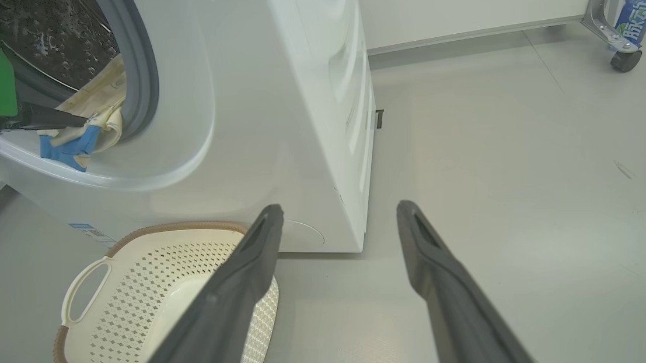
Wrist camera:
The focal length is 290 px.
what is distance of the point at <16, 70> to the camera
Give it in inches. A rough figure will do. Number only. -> 15
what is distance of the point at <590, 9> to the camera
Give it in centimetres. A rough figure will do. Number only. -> 63
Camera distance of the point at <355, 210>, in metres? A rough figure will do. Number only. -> 0.43
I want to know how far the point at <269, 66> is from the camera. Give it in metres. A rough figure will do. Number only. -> 0.24
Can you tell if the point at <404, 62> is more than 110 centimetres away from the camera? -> no
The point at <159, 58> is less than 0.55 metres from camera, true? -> yes
